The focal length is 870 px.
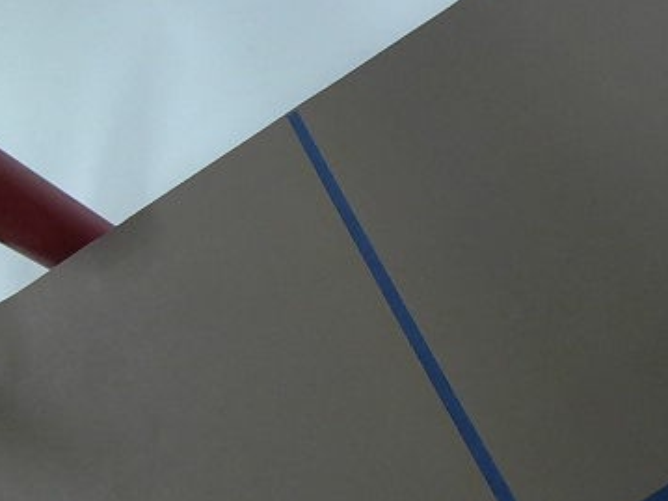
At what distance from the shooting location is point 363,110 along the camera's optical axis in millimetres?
680

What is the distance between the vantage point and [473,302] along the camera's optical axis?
0.581 meters

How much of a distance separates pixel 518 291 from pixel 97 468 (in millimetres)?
326

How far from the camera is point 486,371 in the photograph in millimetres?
559

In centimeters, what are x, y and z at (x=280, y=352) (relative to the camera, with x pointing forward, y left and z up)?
(62.6, 3.8, -7.3)

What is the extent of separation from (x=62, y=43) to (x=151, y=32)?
0.387 feet

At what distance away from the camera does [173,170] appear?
2.852 ft

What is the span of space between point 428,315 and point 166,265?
0.224 m

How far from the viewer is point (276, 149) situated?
2.293 ft

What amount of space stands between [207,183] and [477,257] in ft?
0.790

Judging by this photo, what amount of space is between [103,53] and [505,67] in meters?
0.516

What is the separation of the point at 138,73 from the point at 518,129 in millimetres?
483

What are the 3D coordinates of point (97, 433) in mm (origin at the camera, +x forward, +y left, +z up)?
(660, 171, -133)

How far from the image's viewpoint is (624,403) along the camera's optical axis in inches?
20.30

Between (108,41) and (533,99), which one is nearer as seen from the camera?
(533,99)

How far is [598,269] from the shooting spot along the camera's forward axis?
0.555 m

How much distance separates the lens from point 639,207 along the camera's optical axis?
560 millimetres

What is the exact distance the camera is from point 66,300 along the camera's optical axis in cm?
72.1

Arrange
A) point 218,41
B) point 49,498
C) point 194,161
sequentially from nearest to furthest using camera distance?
point 49,498 < point 194,161 < point 218,41

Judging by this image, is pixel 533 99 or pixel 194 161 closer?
pixel 533 99

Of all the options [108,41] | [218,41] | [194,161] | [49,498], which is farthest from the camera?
[108,41]

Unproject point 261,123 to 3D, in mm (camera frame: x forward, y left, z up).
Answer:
(851, 70, 123)
